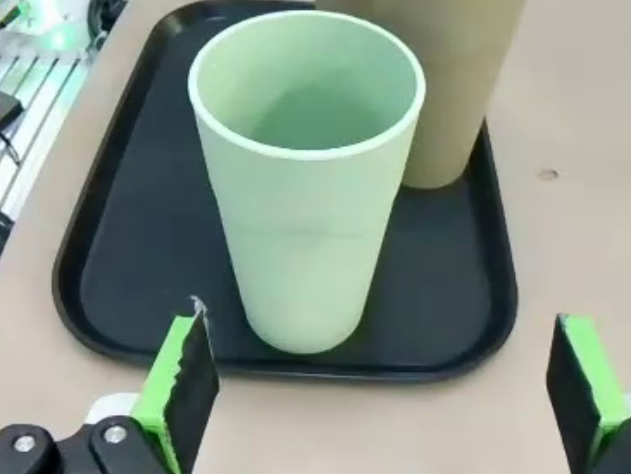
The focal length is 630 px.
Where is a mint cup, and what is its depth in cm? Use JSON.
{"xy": [309, 178], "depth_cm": 20.6}
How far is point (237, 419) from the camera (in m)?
0.290
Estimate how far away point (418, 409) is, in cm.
30.3
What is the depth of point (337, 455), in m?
0.282
